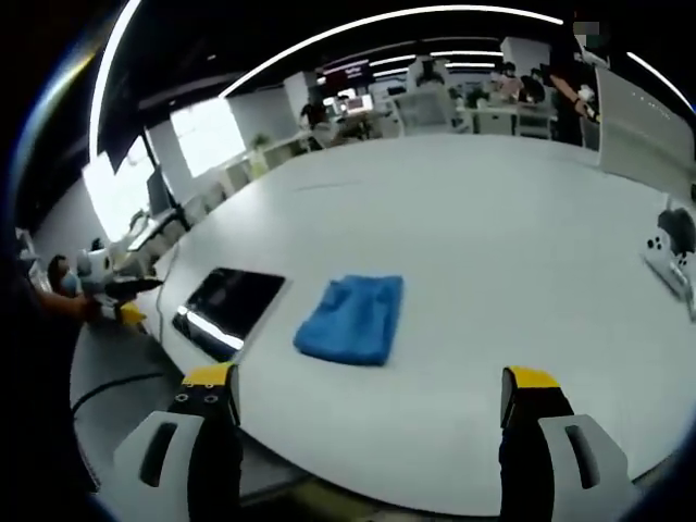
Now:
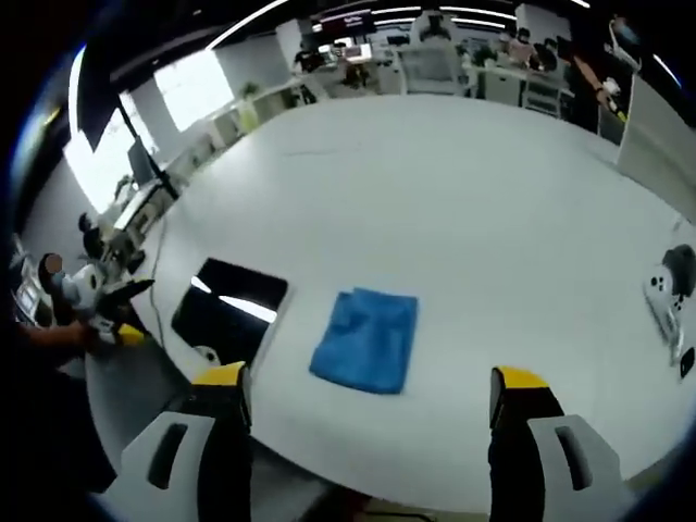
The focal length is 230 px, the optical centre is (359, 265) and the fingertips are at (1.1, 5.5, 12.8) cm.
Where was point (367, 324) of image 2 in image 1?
[352, 299]
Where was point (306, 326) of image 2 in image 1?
[296, 311]
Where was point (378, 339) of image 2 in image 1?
[362, 312]
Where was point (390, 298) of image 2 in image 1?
[378, 280]
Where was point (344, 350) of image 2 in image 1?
[328, 325]
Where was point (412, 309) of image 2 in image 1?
[397, 286]
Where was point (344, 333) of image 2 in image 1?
[329, 311]
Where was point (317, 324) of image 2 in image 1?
[306, 309]
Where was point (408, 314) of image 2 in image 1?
[391, 290]
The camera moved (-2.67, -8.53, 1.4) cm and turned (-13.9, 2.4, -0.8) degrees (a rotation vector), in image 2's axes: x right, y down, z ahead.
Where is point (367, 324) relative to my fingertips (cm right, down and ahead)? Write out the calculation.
In image 1: (352, 299)
Lens distortion: small
Corrected for the turn = (352, 299) rotated by (13.9, -2.4, 0.8) degrees = (342, 243)
Shift in y = 243 - 324 = -81 px
Pixels from centre = 243 - 265 = -22 px
Depth = (focal length * move down - pixels from centre * move ahead) / shift = (230 * (-8.53) - (-22) * 1.4) / (-81) = (-1961.9 - (-30.8)) / (-81) = -1931.1 / (-81) = 23.8 cm
Right of the camera: about 0.9 cm
Down from the camera: about 6.3 cm
Offset = (right, down, depth) - fingertips = (0.9, 6.3, 23.8) - (1.1, 5.5, 12.8) = (-0.2, 0.8, 11.0) cm
Would the fingertips close on that exact spot? no
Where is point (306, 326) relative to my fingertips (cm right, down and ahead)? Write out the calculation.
In image 1: (296, 311)
Lens distortion: small
Corrected for the turn = (296, 311) rotated by (13.9, -2.4, 0.8) degrees = (286, 254)
Shift in y = 254 - 326 = -72 px
Pixels from centre = 254 - 265 = -11 px
Depth = (focal length * move down - pixels from centre * move ahead) / shift = (230 * (-8.53) - (-11) * 1.4) / (-72) = (-1961.9 - (-15.4)) / (-72) = -1946.5 / (-72) = 27.0 cm
Right of the camera: about -6.5 cm
Down from the camera: about 7.5 cm
Offset = (right, down, depth) - fingertips = (-6.5, 7.5, 27.0) - (1.1, 5.5, 12.8) = (-7.6, 2.0, 14.2) cm
Would the fingertips close on that exact spot? no
